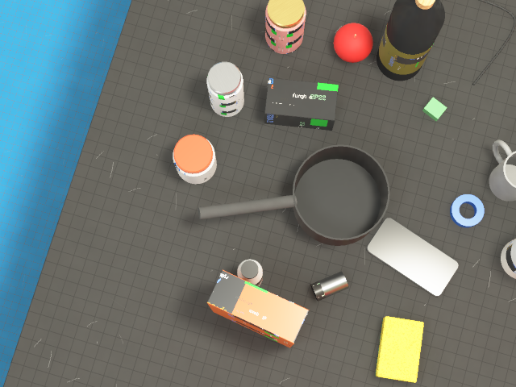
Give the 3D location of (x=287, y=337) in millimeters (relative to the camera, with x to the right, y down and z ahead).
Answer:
(46, 227, 1579)

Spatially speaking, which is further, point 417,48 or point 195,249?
point 195,249

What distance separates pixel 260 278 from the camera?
1719 millimetres

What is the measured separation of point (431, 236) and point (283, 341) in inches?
14.23

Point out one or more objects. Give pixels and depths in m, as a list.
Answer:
- jar (194, 159): 1.761 m
- battery (329, 286): 1.783 m

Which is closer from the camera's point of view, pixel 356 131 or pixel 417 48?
pixel 417 48

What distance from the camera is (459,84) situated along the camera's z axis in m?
1.89

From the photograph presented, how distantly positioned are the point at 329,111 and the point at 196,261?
36.3cm

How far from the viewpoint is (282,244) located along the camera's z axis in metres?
1.83

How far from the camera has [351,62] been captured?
1.87 metres

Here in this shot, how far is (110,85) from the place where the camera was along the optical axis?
188.7cm

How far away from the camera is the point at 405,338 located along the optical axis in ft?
5.78

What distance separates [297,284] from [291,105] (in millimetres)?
324

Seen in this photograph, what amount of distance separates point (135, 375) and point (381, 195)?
549 mm

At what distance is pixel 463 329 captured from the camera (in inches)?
70.92

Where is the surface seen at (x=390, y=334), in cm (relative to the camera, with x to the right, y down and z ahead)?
(23.3, 24.8, 176.3)

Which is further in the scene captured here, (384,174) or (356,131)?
(356,131)

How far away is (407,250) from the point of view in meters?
1.82
